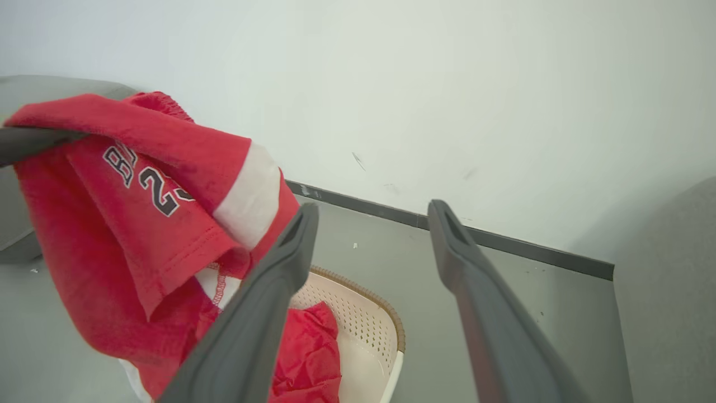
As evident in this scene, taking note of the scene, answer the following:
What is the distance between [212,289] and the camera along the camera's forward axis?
0.185 m

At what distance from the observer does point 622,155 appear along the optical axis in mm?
381

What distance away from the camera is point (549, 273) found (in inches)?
21.78

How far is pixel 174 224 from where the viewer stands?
0.511ft

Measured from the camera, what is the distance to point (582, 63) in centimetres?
33.9

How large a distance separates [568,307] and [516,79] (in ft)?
1.388

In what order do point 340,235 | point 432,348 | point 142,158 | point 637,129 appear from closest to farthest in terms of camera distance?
point 142,158, point 637,129, point 432,348, point 340,235

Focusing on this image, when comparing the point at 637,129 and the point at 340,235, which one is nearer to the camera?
the point at 637,129

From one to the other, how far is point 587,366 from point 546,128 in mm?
385

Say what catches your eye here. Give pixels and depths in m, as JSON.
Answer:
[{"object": "basket", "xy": [366, 313], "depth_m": 0.422}, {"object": "lifted clothing", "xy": [140, 190], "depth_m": 0.159}]

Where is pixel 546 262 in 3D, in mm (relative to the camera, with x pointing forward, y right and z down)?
(565, 395, 136)

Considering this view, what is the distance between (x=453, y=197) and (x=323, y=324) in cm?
35.6

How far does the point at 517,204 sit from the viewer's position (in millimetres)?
518

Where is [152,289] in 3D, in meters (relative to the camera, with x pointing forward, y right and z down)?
(0.161, -0.123, 0.055)

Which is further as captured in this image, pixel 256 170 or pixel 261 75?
pixel 261 75

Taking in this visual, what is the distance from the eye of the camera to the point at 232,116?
0.751 metres

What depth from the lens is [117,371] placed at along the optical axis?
1.553 ft

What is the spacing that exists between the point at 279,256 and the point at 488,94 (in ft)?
1.450
